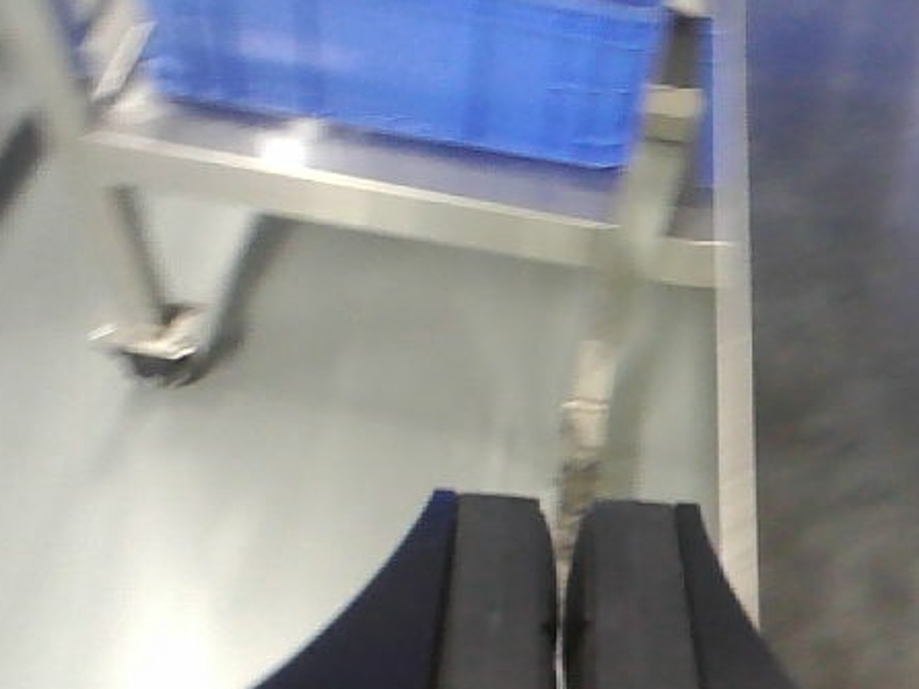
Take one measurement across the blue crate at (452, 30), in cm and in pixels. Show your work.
Physical size ~ 39.9 cm
Opposite edges: (155, 30), (660, 30)
Size in pixels = 660 - 155 = 505 px
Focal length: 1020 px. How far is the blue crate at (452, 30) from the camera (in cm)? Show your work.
Depth = focal length * physical size / size in pixels = 1020 * 39.9 / 505 = 80.6 cm
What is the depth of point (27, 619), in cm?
101.3
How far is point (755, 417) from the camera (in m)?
0.291
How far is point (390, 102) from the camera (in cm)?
85.8
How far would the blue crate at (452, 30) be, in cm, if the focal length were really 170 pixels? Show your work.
Depth = focal length * physical size / size in pixels = 170 * 39.9 / 505 = 13.4 cm
